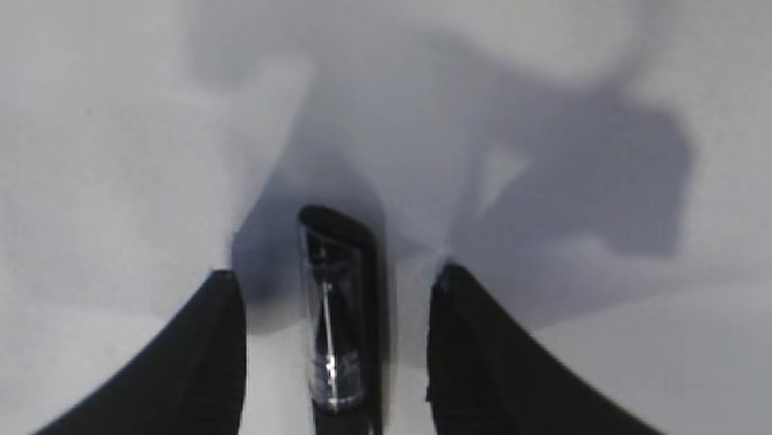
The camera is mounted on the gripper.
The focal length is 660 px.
[request] Specify the displacement of the fingertips to the black pen located at x=339, y=351, resolved along the gripper's left-right, up-down and forward-back axes. (Unit: inches) Tell me briefly.
[reply] Move 0.0 inches to the right, 0.3 inches down and 0.3 inches back.
